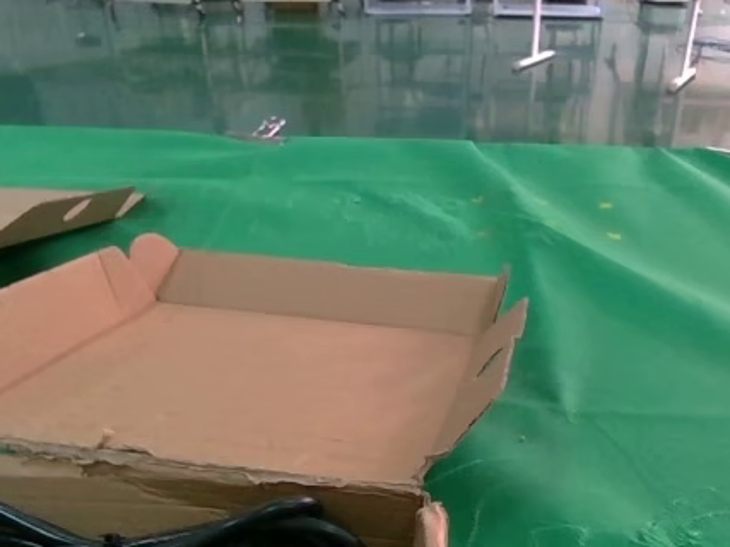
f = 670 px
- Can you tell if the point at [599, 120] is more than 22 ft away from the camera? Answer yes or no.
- no
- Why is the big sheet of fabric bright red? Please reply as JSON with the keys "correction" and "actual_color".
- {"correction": "The fabric is not red.", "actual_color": "green"}
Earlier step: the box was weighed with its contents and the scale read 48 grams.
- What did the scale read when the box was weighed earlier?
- 48 grams
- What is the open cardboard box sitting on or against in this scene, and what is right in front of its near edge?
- The box is set against the green cloth, and black cables lie by its near edge.
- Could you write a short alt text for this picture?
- An open, worn cardboard box in front of a wrinkled cloth, with a shiny floor in the background.
